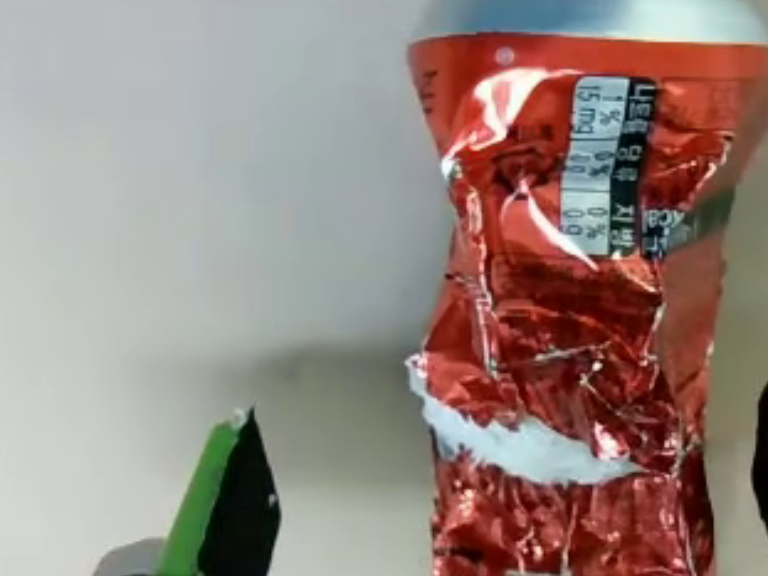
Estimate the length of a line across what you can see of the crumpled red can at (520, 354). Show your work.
Physical size ≈ 4.2 cm
Opposite edges: (413, 353), (712, 356)
Size in the image = sqrt((712 - 413)^2 + (356 - 353)^2) = 299 px
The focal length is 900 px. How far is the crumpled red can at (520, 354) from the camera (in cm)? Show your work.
Depth = focal length * physical size / size in the image = 900 * 4.2 / 299 = 12.6 cm
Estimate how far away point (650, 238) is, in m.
0.11
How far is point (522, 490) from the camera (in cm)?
12.5
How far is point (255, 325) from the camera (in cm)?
16.6
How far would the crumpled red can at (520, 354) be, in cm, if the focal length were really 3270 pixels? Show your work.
Depth = focal length * physical size / size in the image = 3270 * 4.2 / 299 = 45.9 cm
